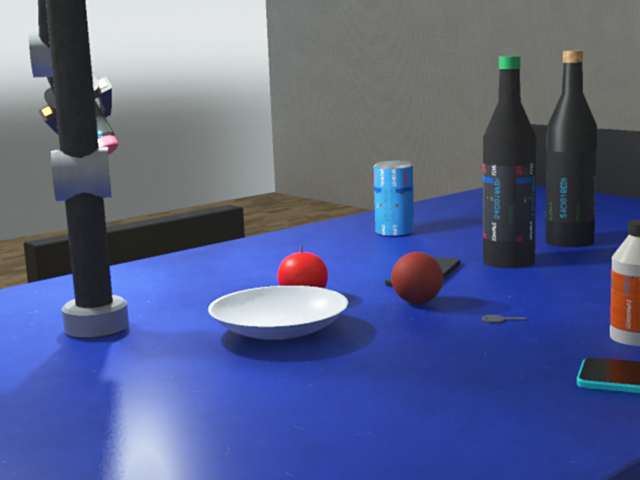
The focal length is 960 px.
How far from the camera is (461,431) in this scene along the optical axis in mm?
849

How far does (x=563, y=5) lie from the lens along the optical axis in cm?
459.3

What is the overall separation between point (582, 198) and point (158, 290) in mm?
661

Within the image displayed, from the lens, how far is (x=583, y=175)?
4.822 feet

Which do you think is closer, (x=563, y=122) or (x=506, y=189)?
(x=506, y=189)

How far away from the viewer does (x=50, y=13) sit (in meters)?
1.103

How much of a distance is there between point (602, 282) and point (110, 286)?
2.137 feet

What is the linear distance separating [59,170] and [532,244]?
680mm

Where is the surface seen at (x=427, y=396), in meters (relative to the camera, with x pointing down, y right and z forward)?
(0.152, 0.105, 0.930)

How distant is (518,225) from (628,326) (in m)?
0.350

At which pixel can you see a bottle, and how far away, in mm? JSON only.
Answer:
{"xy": [571, 162], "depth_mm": 1465}

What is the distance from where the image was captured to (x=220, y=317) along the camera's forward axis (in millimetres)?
1148

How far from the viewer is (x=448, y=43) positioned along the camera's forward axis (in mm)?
5198

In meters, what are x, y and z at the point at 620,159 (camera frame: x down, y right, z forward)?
(-0.158, 0.591, 1.879)

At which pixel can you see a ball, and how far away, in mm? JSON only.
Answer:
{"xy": [417, 278], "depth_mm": 1197}

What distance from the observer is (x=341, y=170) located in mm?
6077

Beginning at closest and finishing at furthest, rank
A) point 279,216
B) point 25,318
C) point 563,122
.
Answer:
point 25,318 < point 563,122 < point 279,216

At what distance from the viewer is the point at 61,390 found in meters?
0.986

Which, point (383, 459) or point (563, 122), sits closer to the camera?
point (383, 459)
